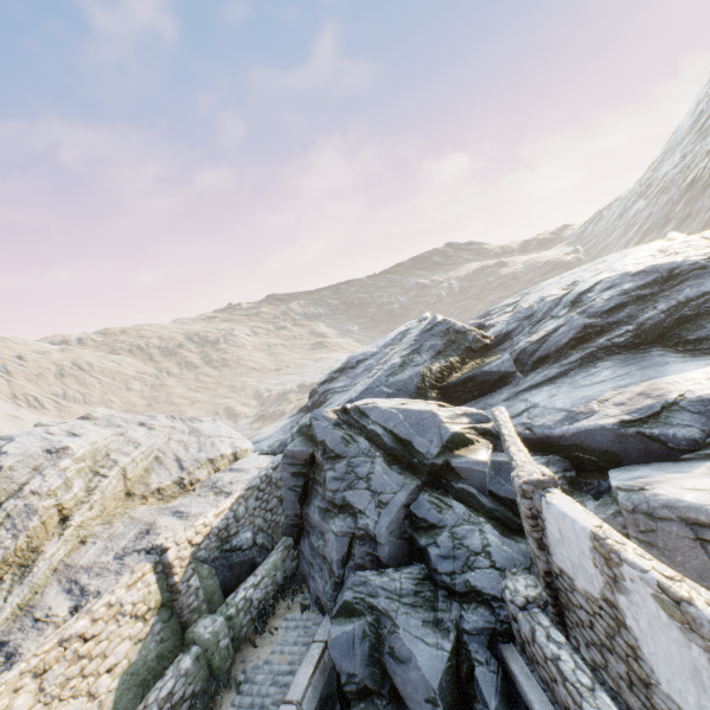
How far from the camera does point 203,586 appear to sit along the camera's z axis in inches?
402

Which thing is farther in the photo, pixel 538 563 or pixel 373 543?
pixel 373 543

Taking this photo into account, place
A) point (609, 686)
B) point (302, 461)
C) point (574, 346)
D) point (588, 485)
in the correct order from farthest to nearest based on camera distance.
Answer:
point (574, 346) → point (302, 461) → point (588, 485) → point (609, 686)

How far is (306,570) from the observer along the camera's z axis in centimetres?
1171

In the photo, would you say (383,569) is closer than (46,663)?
No

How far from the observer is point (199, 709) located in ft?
26.6

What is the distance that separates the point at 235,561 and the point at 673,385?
1339cm

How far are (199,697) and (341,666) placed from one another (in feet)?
10.6

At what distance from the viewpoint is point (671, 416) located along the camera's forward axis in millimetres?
9559

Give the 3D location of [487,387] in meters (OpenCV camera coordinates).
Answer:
(5.60, 1.36, 15.93)

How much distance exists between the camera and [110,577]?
10.2 m

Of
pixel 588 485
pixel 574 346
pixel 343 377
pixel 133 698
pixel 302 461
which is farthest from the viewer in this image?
pixel 343 377

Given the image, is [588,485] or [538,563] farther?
[588,485]

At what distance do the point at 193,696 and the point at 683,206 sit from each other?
348ft

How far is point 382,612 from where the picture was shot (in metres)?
8.30

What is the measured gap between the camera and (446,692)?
744 cm

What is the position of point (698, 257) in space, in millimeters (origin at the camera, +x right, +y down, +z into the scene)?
(13897, -3914, 15065)

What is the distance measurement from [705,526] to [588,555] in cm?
259

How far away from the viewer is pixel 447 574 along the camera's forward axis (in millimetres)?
8505

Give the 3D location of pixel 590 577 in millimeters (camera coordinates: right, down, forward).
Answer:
(3744, 3539, 6021)

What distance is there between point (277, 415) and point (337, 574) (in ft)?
226

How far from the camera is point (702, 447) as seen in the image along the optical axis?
353 inches

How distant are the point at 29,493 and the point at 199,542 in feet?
23.1
